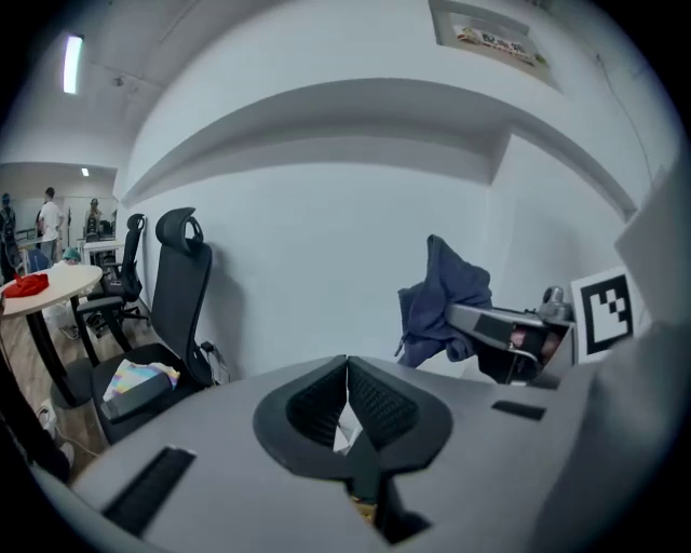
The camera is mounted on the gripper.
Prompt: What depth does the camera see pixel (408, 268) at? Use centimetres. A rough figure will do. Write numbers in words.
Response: Forty-three centimetres.

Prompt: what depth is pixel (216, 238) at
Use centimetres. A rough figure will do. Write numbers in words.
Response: Sixty-four centimetres.

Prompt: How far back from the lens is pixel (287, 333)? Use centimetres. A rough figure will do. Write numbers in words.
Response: Fifty-nine centimetres.

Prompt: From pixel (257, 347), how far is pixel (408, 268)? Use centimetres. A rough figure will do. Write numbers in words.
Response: Seventy-one centimetres.

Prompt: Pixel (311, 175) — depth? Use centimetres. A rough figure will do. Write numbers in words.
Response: Forty-seven centimetres.

